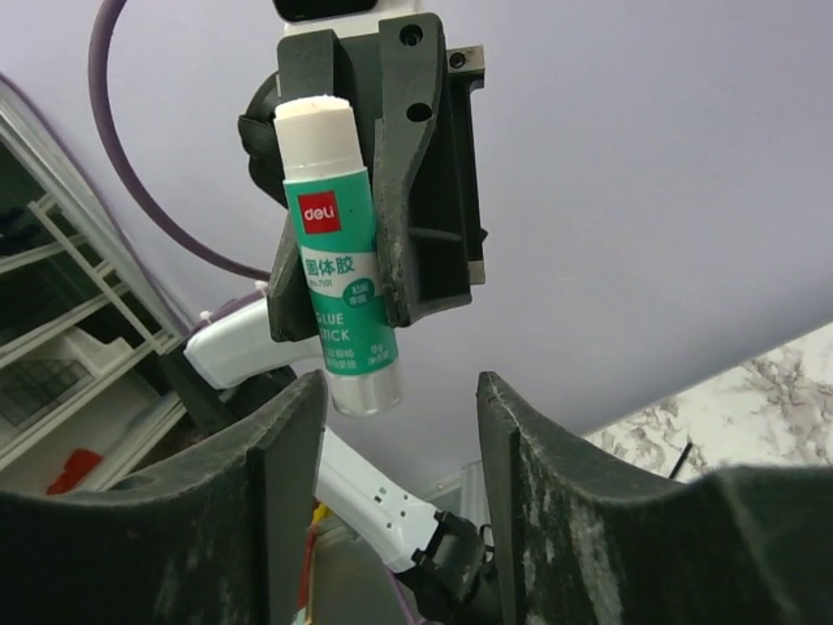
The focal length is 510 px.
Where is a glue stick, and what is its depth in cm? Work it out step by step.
Position in the image: (328, 182)
Endpoints: (310, 98), (371, 414)
Span in the image = √((371 − 310)² + (414 − 98)²) = 322 px
Actual span ≈ 7.5 cm
Distance from the camera = focal length × actual span / span in the image = 510 × 7.5 / 322 = 11.9 cm
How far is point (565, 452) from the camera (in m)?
0.09
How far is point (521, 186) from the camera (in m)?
0.66
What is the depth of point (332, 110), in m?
0.11
